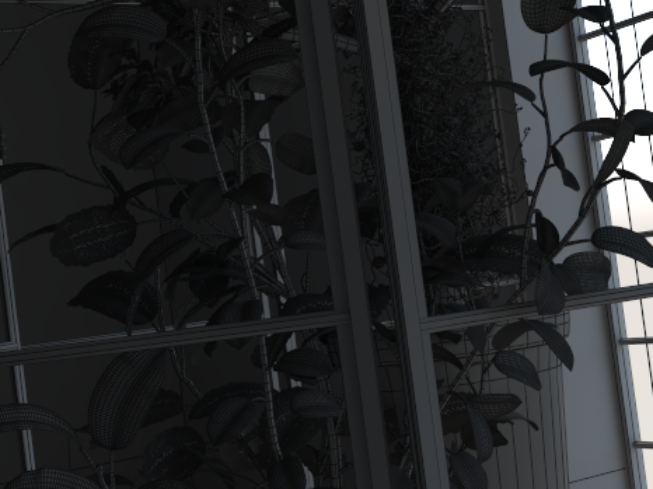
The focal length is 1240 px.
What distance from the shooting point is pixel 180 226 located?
2.79 metres

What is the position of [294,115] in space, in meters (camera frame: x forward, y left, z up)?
(6.42, 0.16, 0.67)

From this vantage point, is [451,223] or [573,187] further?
[451,223]

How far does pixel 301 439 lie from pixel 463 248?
1.65 feet

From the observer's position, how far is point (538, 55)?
506 centimetres

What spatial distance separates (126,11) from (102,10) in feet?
0.13

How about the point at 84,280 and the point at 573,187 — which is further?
the point at 84,280

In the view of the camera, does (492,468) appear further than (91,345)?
Yes

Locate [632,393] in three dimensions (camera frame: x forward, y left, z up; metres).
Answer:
(5.07, -1.25, -0.61)

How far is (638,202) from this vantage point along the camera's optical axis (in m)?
4.95

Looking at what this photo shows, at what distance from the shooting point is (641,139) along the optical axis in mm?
4905

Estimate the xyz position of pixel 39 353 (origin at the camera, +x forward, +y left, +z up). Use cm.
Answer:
(180, 41, -16)

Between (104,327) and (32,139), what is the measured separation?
1.22 meters

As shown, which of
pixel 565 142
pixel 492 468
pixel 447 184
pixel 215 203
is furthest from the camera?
pixel 565 142

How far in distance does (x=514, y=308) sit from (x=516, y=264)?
570 millimetres

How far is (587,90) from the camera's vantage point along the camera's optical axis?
5.13m

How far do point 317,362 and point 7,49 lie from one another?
19.8ft

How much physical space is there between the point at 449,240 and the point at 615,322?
2.80 meters

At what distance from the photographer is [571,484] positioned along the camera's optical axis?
194 inches

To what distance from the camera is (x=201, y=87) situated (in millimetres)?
1854

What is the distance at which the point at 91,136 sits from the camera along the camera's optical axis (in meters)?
2.47

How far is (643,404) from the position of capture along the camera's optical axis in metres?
5.02

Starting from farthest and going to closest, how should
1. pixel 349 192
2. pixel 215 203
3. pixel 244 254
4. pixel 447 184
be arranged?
pixel 447 184, pixel 215 203, pixel 244 254, pixel 349 192
